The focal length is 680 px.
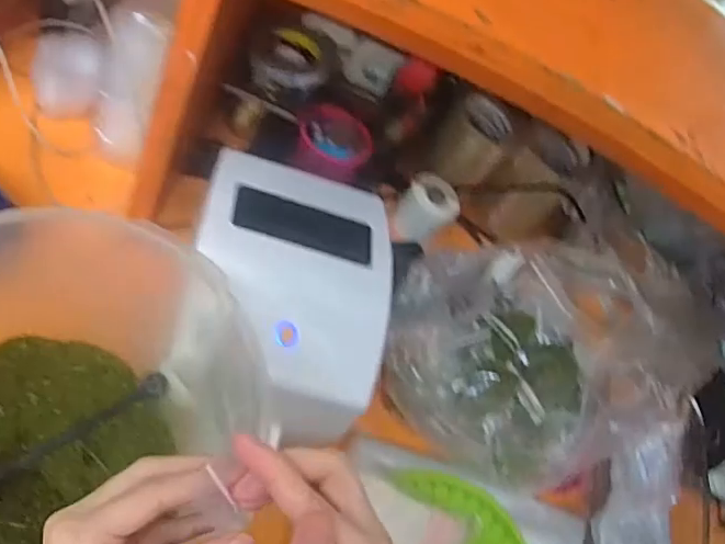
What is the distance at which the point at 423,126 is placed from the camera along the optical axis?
0.889 metres

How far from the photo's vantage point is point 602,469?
0.827 m

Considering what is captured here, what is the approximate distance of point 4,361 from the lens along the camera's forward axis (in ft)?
1.591

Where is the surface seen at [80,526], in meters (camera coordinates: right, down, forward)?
(-0.102, 0.101, 0.232)

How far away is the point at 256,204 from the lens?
0.574 m

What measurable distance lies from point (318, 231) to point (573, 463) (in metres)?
0.394

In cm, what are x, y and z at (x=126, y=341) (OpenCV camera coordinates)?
(-19.0, 5.8, 52.7)

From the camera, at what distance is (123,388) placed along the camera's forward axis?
0.520 metres

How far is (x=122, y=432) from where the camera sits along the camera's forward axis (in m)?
0.507

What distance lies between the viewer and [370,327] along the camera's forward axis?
0.565 meters

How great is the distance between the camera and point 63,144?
0.723 m

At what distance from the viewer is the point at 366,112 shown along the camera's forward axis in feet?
2.845

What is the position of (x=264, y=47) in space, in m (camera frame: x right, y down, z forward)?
(-0.120, -0.295, 0.852)
